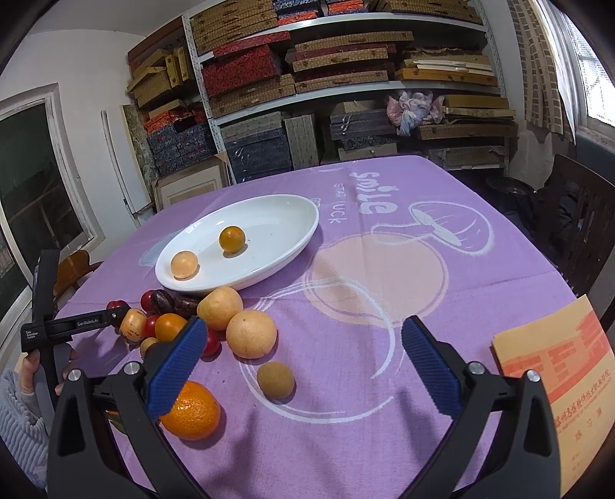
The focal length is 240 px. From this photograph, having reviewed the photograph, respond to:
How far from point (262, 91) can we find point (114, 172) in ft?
3.61

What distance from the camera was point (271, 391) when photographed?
145 millimetres

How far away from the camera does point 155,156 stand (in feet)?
4.72

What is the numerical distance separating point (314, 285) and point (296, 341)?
74 millimetres

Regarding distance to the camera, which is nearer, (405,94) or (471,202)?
(471,202)

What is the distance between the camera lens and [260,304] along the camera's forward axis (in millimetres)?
245

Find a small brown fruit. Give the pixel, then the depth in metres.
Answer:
(276,379), 0.147 metres

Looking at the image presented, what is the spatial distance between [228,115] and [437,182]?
1274mm

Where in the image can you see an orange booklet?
(557,368)

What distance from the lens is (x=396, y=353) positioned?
162 mm

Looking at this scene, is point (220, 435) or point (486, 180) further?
point (486, 180)

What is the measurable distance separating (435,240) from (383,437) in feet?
0.79

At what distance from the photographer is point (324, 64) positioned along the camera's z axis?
972mm

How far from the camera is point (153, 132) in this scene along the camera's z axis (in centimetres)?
133.4

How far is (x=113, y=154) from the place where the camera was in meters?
1.10

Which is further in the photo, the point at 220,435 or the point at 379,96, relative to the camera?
the point at 379,96

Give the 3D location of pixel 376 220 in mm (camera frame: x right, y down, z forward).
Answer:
(109, -49, 342)

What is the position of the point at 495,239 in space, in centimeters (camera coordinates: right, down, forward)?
(25.3, -1.7, 23.6)

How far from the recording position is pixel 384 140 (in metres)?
1.19

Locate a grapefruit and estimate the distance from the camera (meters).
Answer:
(252, 334), 0.180 meters
